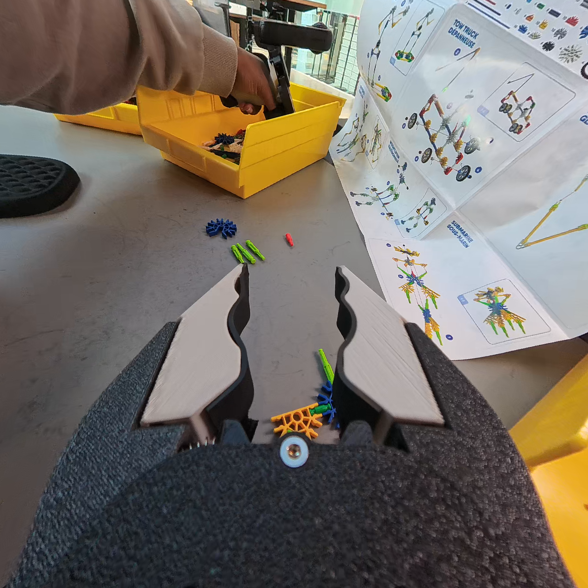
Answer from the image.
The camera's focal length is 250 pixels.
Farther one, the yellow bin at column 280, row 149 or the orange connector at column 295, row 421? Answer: yellow bin
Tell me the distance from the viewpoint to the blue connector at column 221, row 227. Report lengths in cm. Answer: 31.8
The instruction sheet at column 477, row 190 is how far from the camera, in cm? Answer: 29.8
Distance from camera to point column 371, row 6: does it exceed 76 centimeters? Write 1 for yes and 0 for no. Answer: 0
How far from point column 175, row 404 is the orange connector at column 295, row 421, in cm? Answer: 13.4
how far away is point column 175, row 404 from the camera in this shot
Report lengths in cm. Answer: 6.5
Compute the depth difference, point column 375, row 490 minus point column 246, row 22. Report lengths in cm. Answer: -285.2
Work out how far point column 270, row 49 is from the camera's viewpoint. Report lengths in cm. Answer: 38.5
